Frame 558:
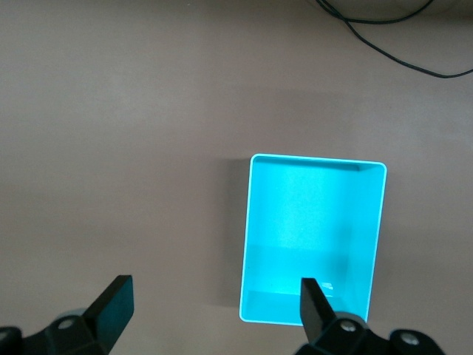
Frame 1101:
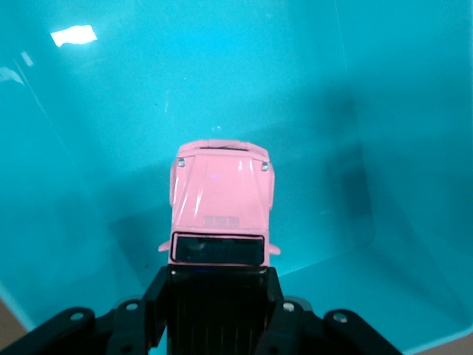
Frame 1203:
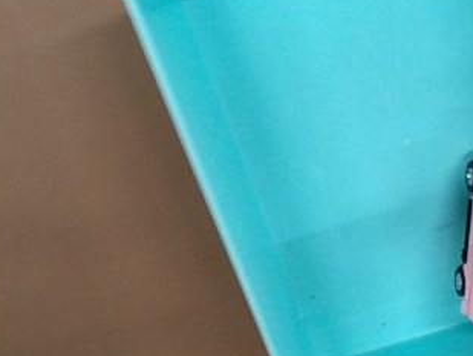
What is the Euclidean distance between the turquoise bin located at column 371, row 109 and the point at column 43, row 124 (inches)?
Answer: 8.9
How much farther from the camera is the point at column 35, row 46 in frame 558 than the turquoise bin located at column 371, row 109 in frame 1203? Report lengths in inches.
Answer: 7.6
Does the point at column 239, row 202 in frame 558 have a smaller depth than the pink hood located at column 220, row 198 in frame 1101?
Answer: no
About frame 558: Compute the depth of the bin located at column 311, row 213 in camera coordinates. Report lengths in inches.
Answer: 24.1
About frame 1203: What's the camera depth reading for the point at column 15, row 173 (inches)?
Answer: 17.0
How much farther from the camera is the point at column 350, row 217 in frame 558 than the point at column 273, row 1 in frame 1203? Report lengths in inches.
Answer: 8.8
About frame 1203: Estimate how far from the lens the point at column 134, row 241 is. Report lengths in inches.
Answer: 17.4
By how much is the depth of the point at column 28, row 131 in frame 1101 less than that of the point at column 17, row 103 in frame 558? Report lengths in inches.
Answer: 17.0
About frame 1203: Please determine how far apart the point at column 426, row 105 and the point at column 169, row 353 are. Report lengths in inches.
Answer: 10.6
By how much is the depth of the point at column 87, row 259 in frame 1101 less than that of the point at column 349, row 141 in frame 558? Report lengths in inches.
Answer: 15.6
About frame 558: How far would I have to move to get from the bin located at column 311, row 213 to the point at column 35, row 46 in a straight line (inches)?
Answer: 26.7
